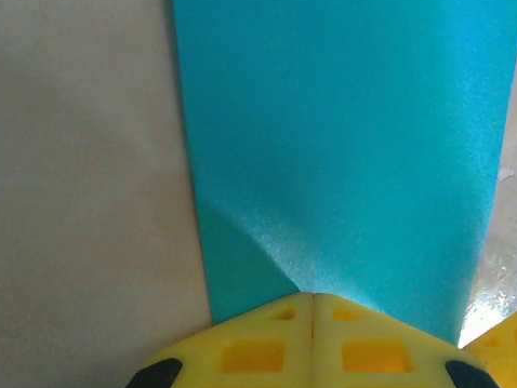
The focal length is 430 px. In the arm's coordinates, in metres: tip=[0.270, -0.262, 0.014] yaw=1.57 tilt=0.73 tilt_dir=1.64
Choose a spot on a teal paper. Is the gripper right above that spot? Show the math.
Teal paper: at (350, 26)
Spot straight below the gripper: (306, 311)
Gap right in the picture ≈ 0.008 m
Gap up in the picture ≈ 0.061 m
Picture right, in the arm's axes = (cos(yaw), sin(yaw)) = (cos(1.57), sin(1.57)) = (0.001, 1.000)
Picture up, in the arm's axes = (-sin(yaw), cos(yaw)) = (-1.000, 0.001)
Move = gap right × picture right + gap up × picture up = 0.008 × (0.001, 1.000) + 0.061 × (-1.000, 0.001) = (-0.061, 0.008) m
New position = tip + move = (0.270, -0.262) + (-0.061, 0.008) = (0.209, -0.254) m
Distance to move = √((-0.061)² + 0.008²) = 0.062 m
Lined up (within 0.02 m)? 0.062 ≥ 0.02, so no
